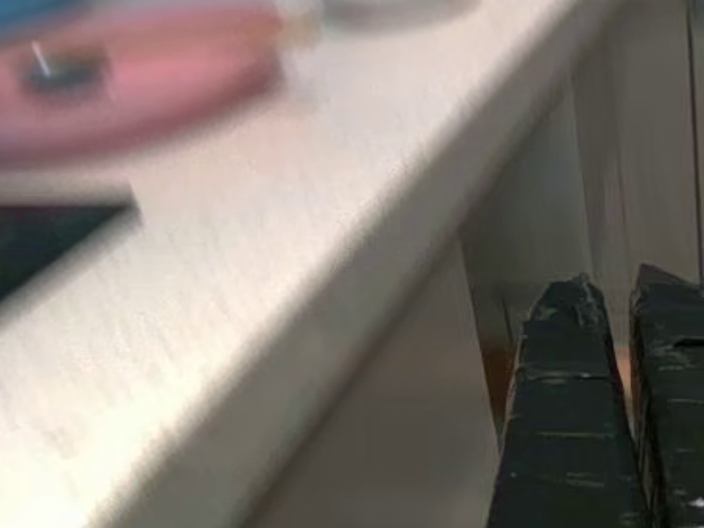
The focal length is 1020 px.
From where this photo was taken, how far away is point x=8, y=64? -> 59.1 centimetres.
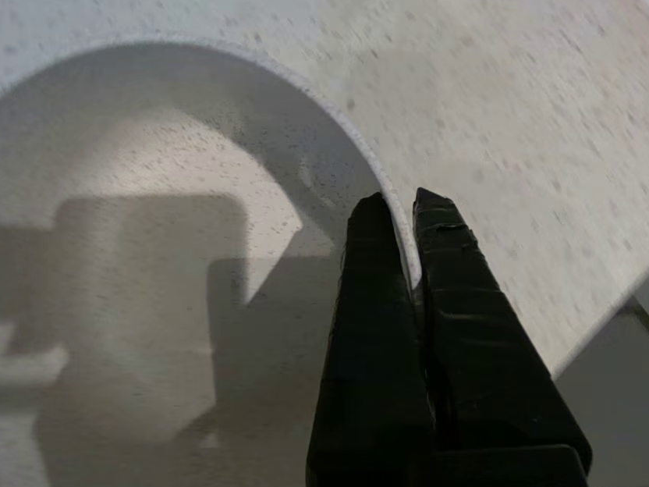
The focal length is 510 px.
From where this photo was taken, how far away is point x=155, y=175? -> 17.0 centimetres.
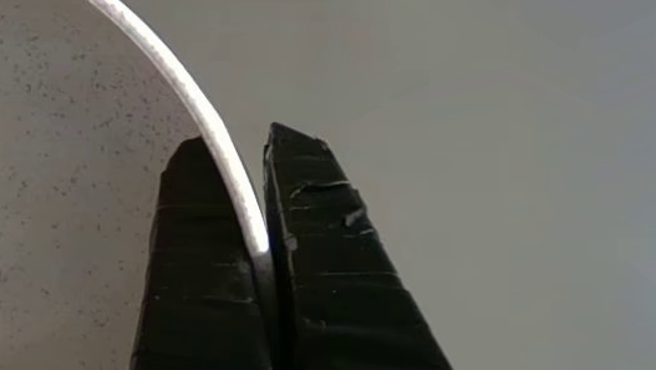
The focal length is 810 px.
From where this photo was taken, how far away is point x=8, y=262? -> 16.5 centimetres.
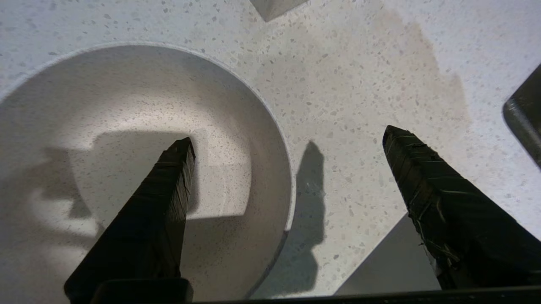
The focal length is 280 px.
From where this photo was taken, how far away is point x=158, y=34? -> 18.0 centimetres.
